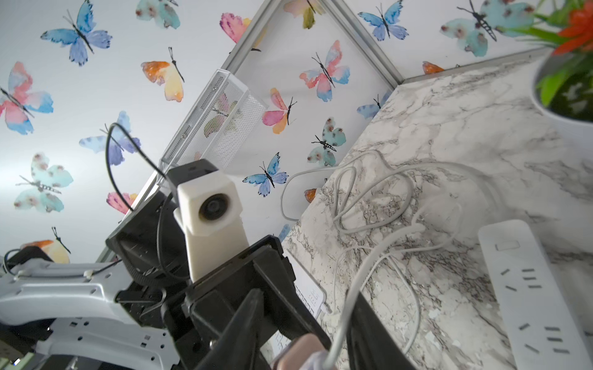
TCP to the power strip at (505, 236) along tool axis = 9.9 centimeters
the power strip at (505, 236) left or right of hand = Right
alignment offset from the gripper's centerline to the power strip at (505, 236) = 20.3 centimeters to the right and 4.7 centimeters down
